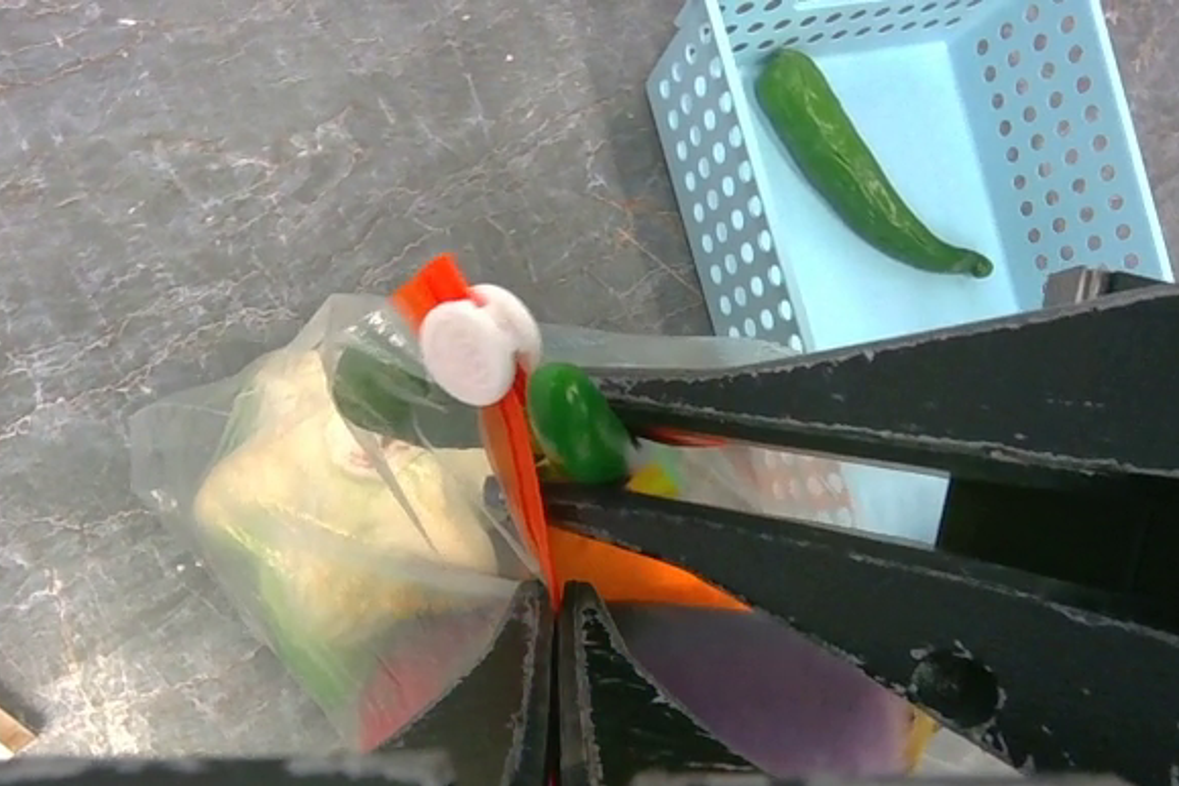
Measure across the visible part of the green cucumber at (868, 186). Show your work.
Real span ≈ 13.9 cm
Endpoints: (764, 68), (943, 271)
Apparent span = √((943 − 764)² + (271 − 68)²) = 271 px
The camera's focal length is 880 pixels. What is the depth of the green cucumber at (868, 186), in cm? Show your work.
Distance from the camera = focal length × real span / apparent span = 880 × 13.9 / 271 = 45.1 cm
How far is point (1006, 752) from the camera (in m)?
0.088
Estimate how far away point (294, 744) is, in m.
0.356
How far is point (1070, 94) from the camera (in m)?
0.429
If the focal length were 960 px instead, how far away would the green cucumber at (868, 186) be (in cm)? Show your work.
Distance from the camera = focal length × real span / apparent span = 960 × 13.9 / 271 = 49.2 cm
